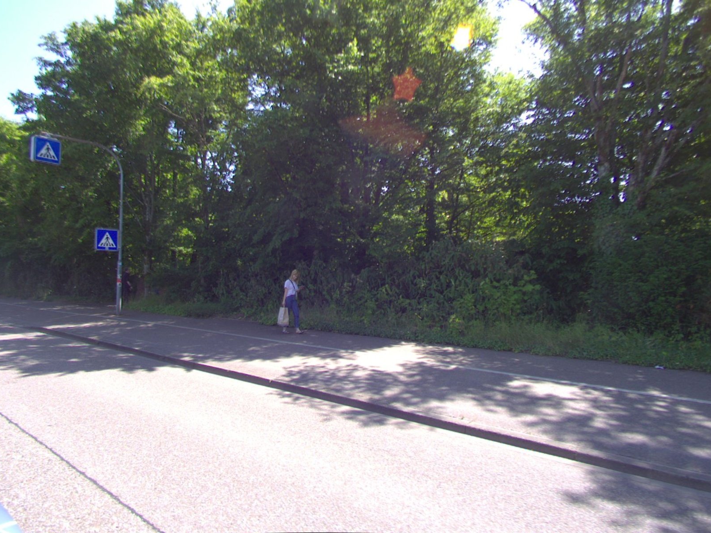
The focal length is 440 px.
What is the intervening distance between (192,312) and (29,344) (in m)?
5.44

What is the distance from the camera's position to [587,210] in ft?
35.8

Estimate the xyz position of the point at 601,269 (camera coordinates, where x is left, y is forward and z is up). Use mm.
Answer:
(-5287, 9985, -60)

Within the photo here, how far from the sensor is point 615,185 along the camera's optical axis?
9.56 meters

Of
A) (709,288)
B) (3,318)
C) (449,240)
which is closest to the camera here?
(709,288)

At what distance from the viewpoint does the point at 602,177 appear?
10.1 metres

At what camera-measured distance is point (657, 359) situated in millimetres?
7438

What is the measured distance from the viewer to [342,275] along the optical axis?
44.8 ft

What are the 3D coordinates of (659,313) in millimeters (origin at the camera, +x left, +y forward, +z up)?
(-5399, 8347, -825)

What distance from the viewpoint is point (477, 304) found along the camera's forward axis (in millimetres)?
10142

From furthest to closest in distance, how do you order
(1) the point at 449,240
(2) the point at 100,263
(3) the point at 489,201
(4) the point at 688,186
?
(2) the point at 100,263 > (3) the point at 489,201 > (1) the point at 449,240 > (4) the point at 688,186

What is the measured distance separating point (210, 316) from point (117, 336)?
12.6 feet

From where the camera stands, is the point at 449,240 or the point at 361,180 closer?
the point at 449,240

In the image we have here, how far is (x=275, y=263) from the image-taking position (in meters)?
14.8

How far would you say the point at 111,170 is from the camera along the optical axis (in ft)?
57.9

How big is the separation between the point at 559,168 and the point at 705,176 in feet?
8.62

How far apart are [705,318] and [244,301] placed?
1153 centimetres

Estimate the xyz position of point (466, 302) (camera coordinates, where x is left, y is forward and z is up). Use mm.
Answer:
(-2517, 10352, -805)

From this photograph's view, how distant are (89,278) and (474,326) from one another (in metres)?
23.5

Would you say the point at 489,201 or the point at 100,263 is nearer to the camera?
the point at 489,201

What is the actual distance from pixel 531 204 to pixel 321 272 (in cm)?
600

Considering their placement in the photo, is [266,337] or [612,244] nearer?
[612,244]

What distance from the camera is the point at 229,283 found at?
1646 centimetres
